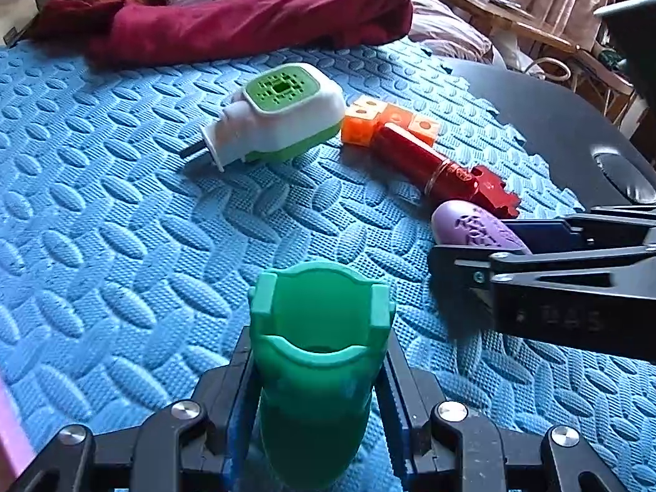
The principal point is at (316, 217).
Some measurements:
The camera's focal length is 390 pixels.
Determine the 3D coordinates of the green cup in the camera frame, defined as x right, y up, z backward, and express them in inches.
(0.1, -0.9, -4.0)

